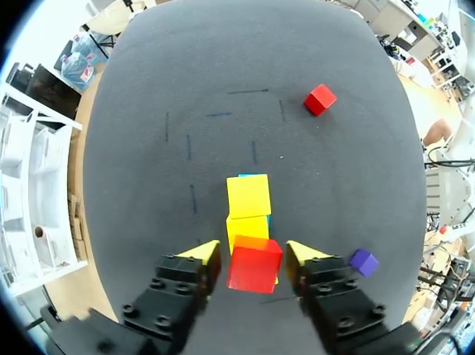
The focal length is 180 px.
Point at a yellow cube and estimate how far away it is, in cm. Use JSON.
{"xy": [249, 198], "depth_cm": 12.8}
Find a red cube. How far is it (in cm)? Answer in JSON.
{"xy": [321, 98], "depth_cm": 20.2}
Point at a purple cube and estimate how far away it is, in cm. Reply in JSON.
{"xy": [363, 261], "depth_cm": 19.2}
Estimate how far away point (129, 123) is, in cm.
21.2
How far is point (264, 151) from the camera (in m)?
0.222
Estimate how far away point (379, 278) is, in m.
0.218
